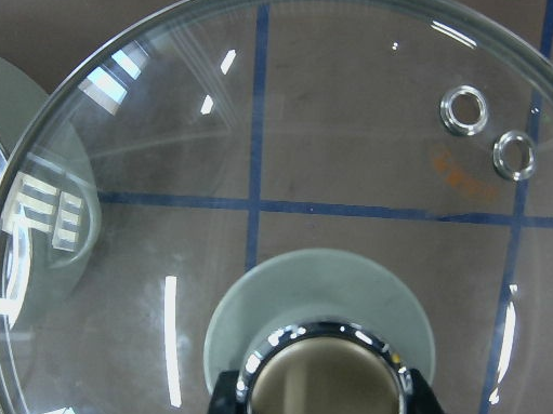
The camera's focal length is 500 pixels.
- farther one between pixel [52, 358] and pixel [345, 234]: pixel [345, 234]
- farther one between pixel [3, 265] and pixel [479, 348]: pixel [479, 348]
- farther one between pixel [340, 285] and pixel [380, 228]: pixel [380, 228]
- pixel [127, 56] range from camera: 15.0 cm
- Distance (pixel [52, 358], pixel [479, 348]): 33.1 cm
